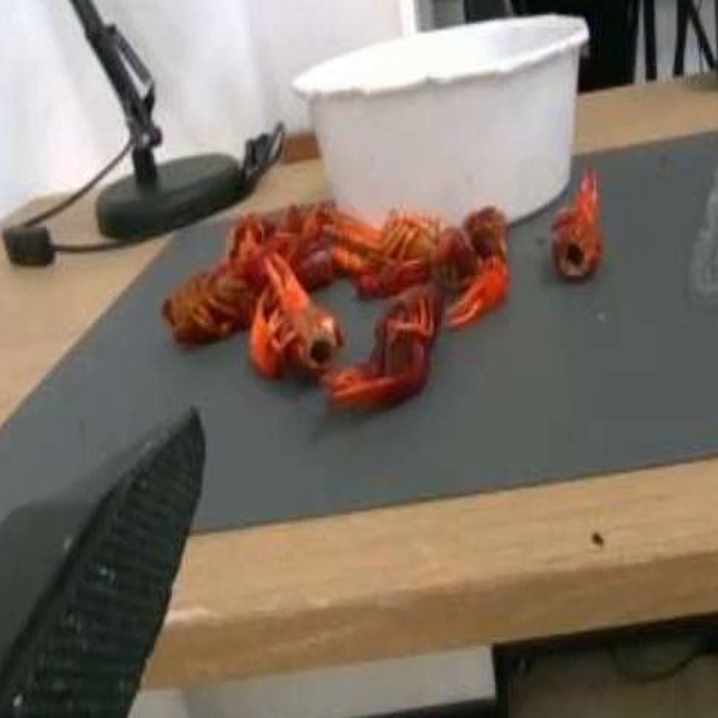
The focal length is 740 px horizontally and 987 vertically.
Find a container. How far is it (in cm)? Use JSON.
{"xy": [449, 123], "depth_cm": 47.8}
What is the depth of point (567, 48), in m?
0.499
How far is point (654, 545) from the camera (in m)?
0.256
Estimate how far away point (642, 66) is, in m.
2.604
